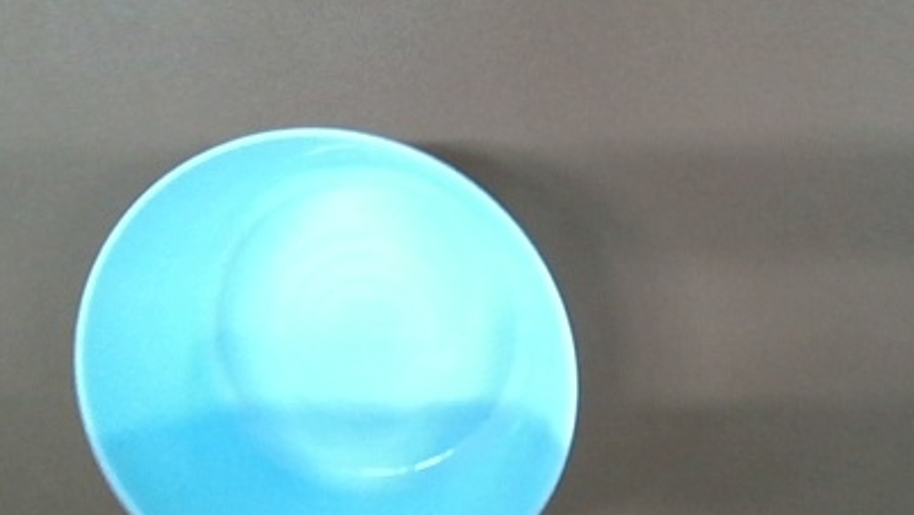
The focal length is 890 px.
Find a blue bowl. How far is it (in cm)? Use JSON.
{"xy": [324, 347], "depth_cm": 24.7}
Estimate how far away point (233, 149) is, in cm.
19.9
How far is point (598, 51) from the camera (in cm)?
23.3
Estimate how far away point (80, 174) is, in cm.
24.6
